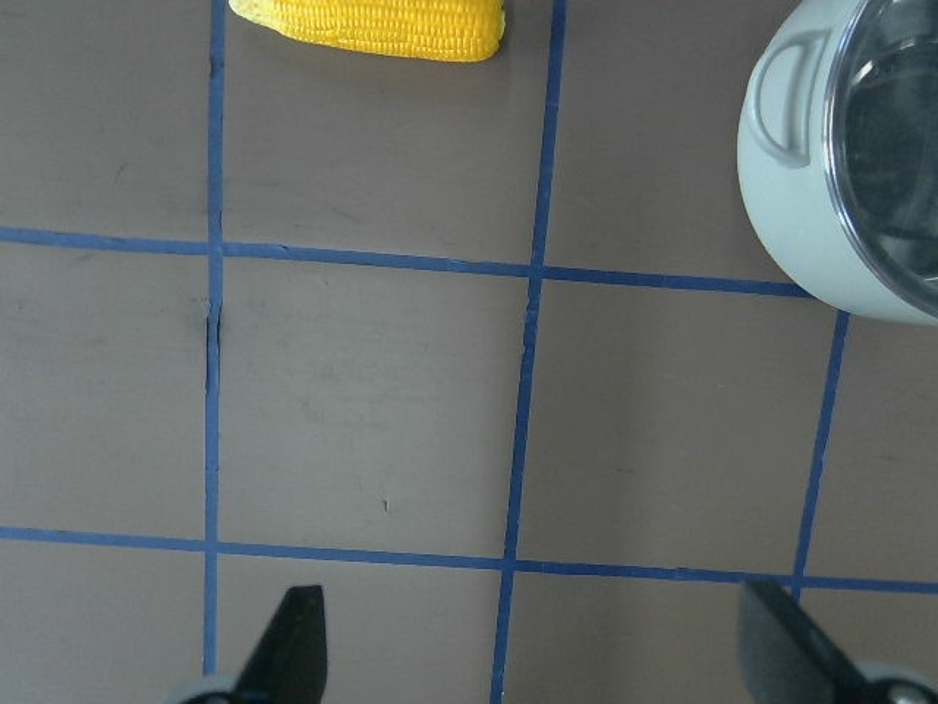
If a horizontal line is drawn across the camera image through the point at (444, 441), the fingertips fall below it.
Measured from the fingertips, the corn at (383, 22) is 40 centimetres away.
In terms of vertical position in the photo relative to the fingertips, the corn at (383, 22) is further up.
